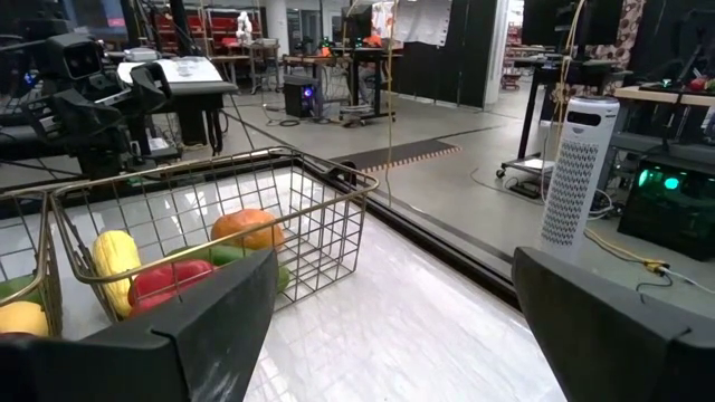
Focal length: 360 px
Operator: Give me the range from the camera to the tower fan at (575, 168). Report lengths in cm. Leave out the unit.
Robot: 136.8
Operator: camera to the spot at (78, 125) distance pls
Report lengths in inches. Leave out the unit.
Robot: 17.8
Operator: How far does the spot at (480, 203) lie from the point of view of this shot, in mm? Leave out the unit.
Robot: 2568
